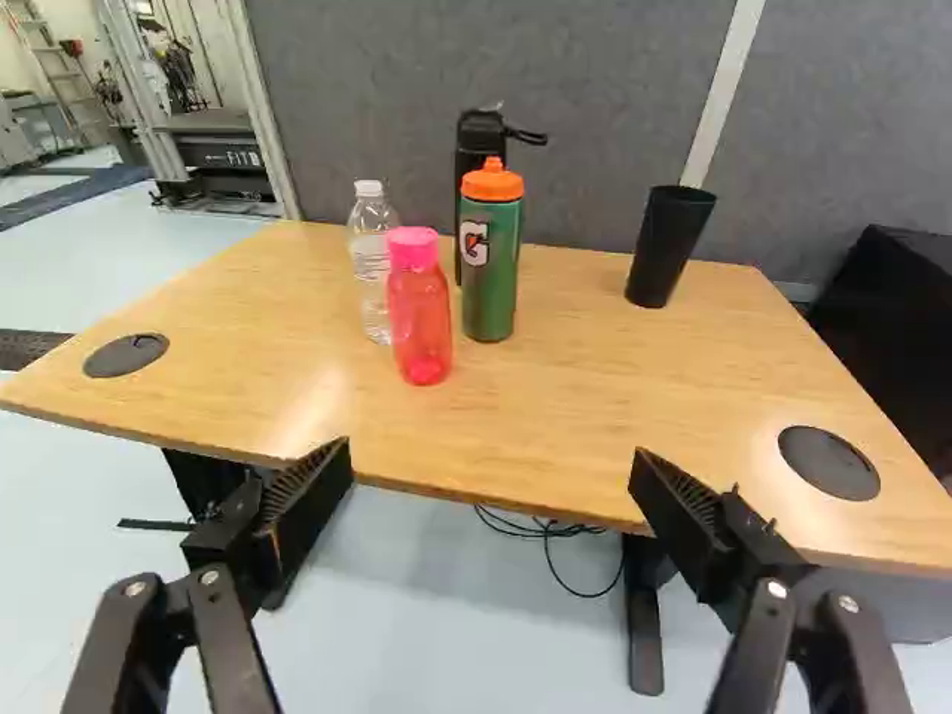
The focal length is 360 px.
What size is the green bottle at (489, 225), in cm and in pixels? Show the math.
Real span ~ 21.6 cm
Endpoints: (482, 341), (494, 157)
Apparent span = sqrt((494 - 482)**2 + (341 - 157)**2) = 184 px
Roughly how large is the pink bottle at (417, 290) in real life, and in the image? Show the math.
Real span ~ 17.2 cm
Endpoints: (411, 226), (426, 384)
Apparent span = sqrt((426 - 411)**2 + (384 - 226)**2) = 159 px
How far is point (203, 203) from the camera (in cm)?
286.9
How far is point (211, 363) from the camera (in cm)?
44.0
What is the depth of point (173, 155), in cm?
245.7
